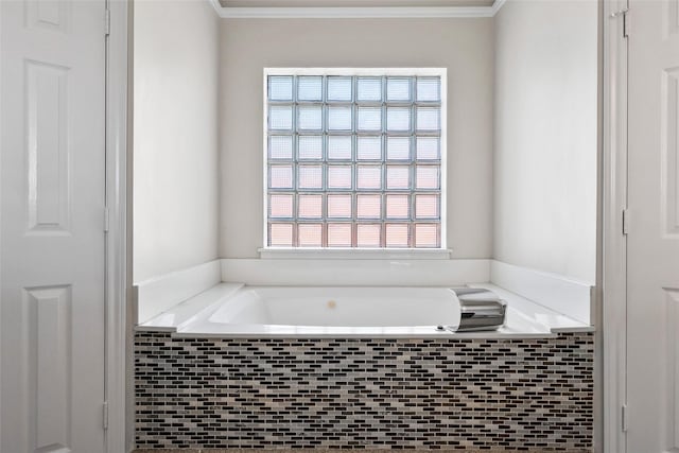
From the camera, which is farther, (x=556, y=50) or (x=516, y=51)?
(x=516, y=51)

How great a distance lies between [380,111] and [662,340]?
2372 millimetres

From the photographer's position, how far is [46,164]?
198cm

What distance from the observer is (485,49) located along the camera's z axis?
3.70 metres

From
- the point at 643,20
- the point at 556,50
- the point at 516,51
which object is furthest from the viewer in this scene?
the point at 516,51

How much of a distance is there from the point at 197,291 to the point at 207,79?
134 centimetres

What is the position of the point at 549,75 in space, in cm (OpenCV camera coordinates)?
(107, -77, 276)

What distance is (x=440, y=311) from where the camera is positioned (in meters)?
3.41

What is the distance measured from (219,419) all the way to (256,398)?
18cm

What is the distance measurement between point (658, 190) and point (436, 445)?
1.35 metres

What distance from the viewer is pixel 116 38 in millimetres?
2186

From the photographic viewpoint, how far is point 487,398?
2264 millimetres

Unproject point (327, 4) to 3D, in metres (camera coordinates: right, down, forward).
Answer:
(-0.08, -1.49, 3.64)

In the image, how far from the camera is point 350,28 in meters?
3.70

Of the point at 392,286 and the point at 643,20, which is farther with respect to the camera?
the point at 392,286

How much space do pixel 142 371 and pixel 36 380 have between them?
1.35 ft

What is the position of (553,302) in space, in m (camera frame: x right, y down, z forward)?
(1.03, 0.37, 2.63)

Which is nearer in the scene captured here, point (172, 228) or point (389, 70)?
point (172, 228)

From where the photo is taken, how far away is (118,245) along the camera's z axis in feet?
7.22

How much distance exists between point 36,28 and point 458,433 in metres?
2.26

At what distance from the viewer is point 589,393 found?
225 centimetres

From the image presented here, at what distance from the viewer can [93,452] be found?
2150mm

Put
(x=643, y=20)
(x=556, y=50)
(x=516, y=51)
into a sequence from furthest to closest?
(x=516, y=51) → (x=556, y=50) → (x=643, y=20)
